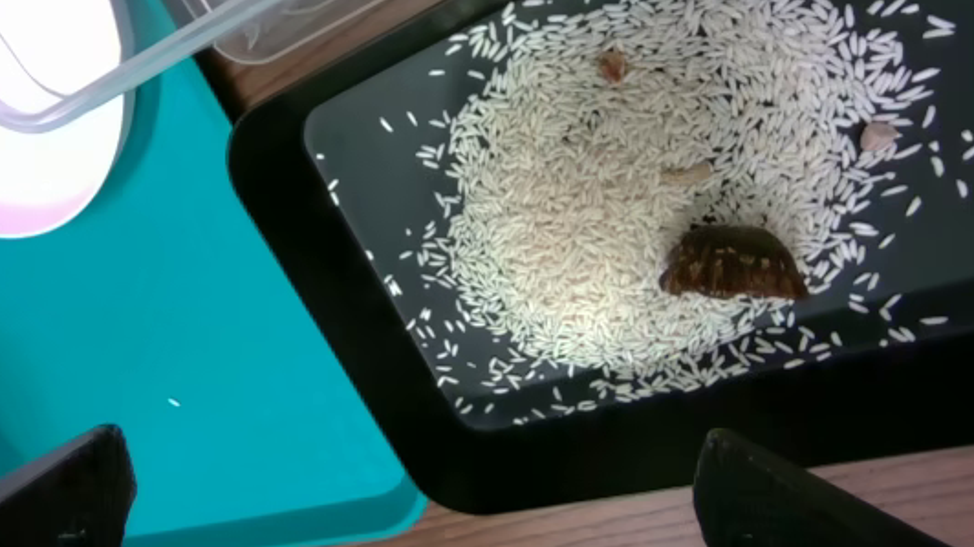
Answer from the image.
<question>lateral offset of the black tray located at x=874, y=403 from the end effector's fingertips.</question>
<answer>16.4 centimetres to the right</answer>
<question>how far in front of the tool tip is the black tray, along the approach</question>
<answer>9.6 centimetres</answer>
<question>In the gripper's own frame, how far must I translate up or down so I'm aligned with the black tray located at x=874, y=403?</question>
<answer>6.8 centimetres down</answer>
